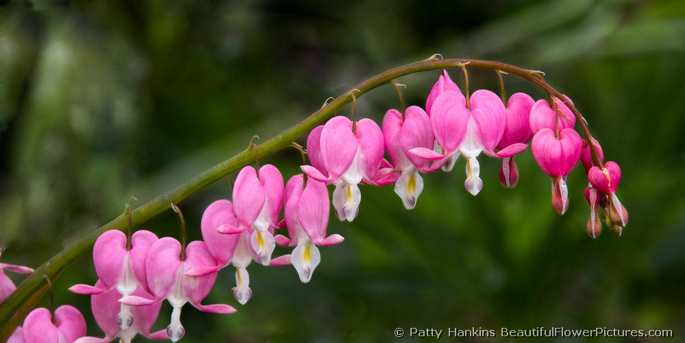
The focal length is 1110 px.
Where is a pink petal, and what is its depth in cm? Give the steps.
Position in the image: (293, 206)
Opposite edges: (286, 244), (299, 174)
Apparent span = sqrt((299 - 286)^2 + (244 - 174)^2) = 71 px
Physical span: about 2.0 cm
Depth = focal length * physical span / apparent span = 1110 * 2.0 / 71 = 31.3 cm
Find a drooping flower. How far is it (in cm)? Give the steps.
Position in the image: (467, 132)
Opposite edges: (464, 186), (477, 90)
Apparent span = sqrt((477 - 464)^2 + (186 - 90)^2) = 97 px
Physical span: about 2.6 cm
Depth = focal length * physical span / apparent span = 1110 * 2.6 / 97 = 29.8 cm
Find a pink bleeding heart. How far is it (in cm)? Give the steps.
Position in the image: (557, 151)
Opposite edges: (531, 149), (581, 151)
Apparent span = sqrt((581 - 531)^2 + (151 - 149)^2) = 50 px
Physical span: about 1.3 cm
Depth = focal length * physical span / apparent span = 1110 * 1.3 / 50 = 28.9 cm
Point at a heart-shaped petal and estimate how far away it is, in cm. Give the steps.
Position in the image: (488, 118)
Opposite edges: (483, 89), (492, 150)
Apparent span = sqrt((492 - 483)^2 + (150 - 89)^2) = 62 px
Physical span: about 1.7 cm
Depth = focal length * physical span / apparent span = 1110 * 1.7 / 62 = 30.4 cm
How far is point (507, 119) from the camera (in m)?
0.310
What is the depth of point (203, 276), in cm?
30.9
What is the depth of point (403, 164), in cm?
31.0
